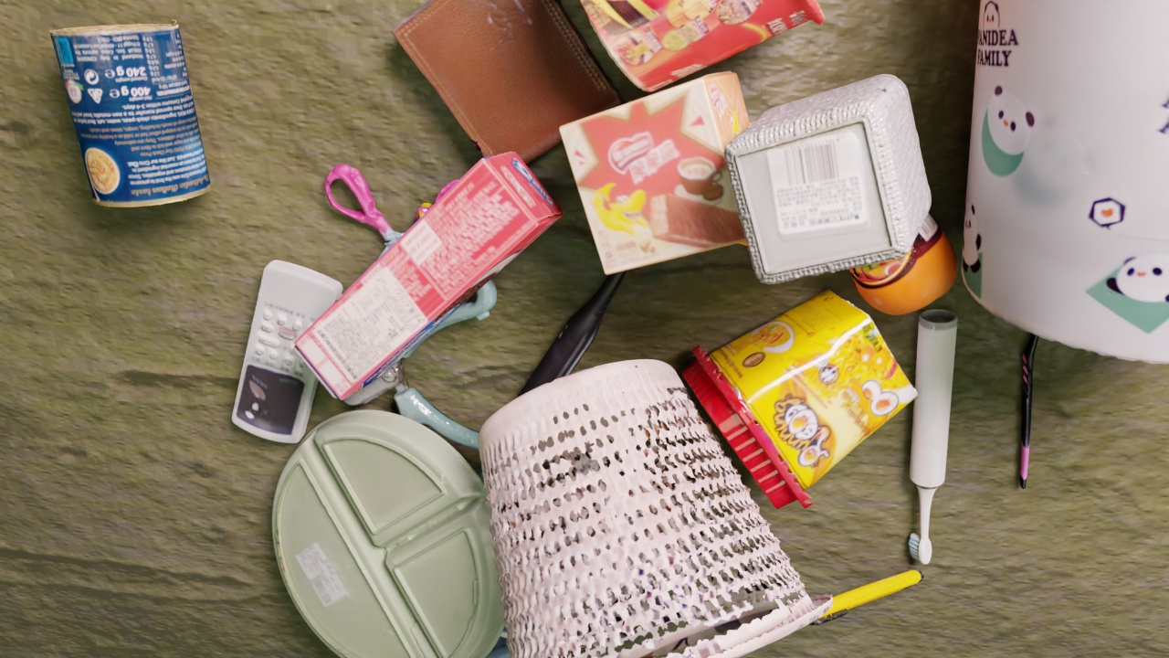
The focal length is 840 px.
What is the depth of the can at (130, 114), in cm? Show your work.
Opposite edges: (114, 25), (150, 206)
Physical size ~ 12.2 cm
Size in pixels = sqrt((150 - 114)**2 + (206 - 25)**2) = 185 px
Depth = focal length * physical size / size in pixels = 840 * 12.2 / 185 = 55.4 cm
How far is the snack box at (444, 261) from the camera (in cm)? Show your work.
Opposite edges: (313, 371), (534, 176)
Physical size ~ 20.2 cm
Size in pixels = sqrt((534 - 313)**2 + (371 - 176)**2) = 295 px
Depth = focal length * physical size / size in pixels = 840 * 20.2 / 295 = 57.5 cm
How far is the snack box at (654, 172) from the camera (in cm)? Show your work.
Opposite edges: (571, 171), (749, 122)
Physical size ~ 11.2 cm
Size in pixels = sqrt((749 - 571)**2 + (171 - 122)**2) = 185 px
Depth = focal length * physical size / size in pixels = 840 * 11.2 / 185 = 50.9 cm
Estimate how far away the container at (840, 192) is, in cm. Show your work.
Opposite edges: (736, 200), (922, 155)
Physical size ~ 10.5 cm
Size in pixels = sqrt((922 - 736)**2 + (200 - 155)**2) = 191 px
Depth = focal length * physical size / size in pixels = 840 * 10.5 / 191 = 46.2 cm
